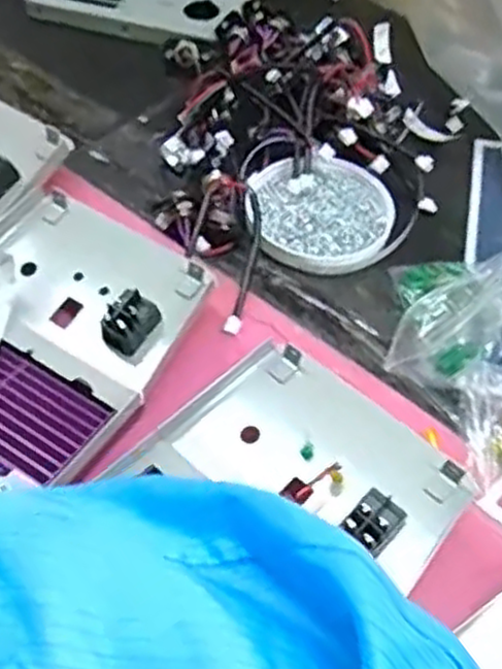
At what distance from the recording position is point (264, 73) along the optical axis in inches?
23.24

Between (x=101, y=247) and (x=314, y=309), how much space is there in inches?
5.54

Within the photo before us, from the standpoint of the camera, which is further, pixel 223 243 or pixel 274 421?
pixel 223 243

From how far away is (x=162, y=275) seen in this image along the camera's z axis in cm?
46.9

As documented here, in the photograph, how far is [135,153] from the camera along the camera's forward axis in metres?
0.588

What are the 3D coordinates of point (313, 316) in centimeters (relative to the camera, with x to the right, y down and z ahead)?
(3.9, -1.0, 49.9)

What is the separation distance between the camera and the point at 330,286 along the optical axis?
523 mm

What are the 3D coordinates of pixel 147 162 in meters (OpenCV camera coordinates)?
(-0.077, -0.125, 0.579)

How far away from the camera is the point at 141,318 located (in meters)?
0.439

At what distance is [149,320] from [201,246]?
9.4 cm

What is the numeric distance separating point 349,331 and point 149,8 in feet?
1.198

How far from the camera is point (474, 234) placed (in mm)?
559

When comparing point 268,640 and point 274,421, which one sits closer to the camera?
point 268,640

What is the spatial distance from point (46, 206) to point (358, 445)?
0.828 feet

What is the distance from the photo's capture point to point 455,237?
0.560 m

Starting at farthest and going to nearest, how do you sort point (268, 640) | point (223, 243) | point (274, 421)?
point (223, 243) → point (274, 421) → point (268, 640)

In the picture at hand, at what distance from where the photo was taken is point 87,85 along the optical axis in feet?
2.261

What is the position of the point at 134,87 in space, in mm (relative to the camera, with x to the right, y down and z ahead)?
(-97, -202, 656)

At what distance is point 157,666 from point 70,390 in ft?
0.796

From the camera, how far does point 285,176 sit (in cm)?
56.7

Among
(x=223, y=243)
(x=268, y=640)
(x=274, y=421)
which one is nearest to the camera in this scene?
(x=268, y=640)

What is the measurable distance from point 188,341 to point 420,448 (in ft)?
0.503
